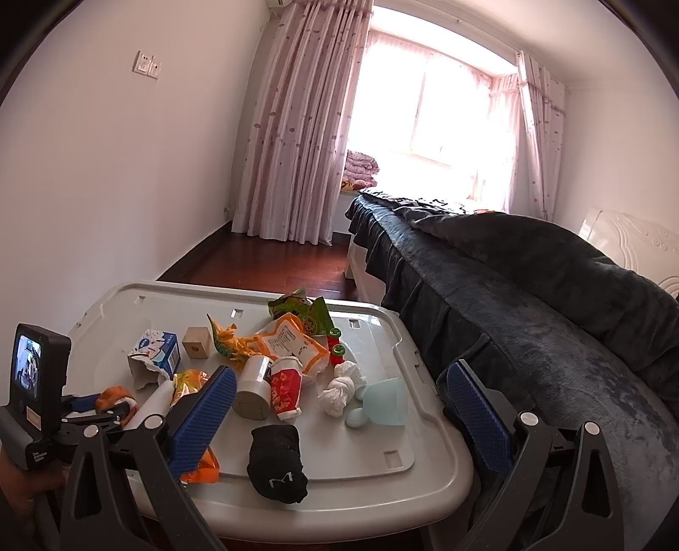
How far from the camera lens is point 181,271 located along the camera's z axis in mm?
1231

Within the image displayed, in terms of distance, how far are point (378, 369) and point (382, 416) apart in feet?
0.36

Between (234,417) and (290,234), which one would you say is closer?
(234,417)

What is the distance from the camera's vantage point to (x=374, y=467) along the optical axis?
0.803 ft

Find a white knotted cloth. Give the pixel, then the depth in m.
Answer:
(340, 388), 0.315 m

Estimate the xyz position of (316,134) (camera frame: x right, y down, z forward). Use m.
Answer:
(-0.182, -1.168, 1.650)

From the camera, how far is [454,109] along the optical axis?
7.140 feet

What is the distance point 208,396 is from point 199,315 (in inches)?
16.12

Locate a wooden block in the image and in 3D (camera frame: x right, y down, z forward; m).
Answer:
[197,342], at (-0.207, 0.070, 0.331)

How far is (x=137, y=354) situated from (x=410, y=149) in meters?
2.80

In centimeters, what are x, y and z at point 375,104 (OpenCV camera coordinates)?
(33.3, -188.6, 206.6)

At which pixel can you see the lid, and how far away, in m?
(382,428), 0.298 m

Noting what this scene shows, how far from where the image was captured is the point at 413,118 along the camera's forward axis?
2178 millimetres

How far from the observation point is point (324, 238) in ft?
6.79

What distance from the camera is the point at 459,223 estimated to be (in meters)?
0.52

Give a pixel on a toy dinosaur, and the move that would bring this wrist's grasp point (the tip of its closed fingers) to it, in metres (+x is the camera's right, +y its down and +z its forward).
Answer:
(231, 343), offset (-0.160, 0.036, 0.221)

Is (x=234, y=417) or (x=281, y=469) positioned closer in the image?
(x=281, y=469)

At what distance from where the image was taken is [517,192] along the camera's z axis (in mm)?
2073

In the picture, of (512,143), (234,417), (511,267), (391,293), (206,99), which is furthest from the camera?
(512,143)

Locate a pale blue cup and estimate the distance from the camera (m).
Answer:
[388, 401], 0.289 m

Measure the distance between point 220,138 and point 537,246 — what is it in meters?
1.77

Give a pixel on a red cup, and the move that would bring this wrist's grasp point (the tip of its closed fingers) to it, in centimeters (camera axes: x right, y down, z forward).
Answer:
(285, 388), offset (-6.6, 7.4, 15.7)

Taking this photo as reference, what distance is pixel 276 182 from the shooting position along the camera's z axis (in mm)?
1778
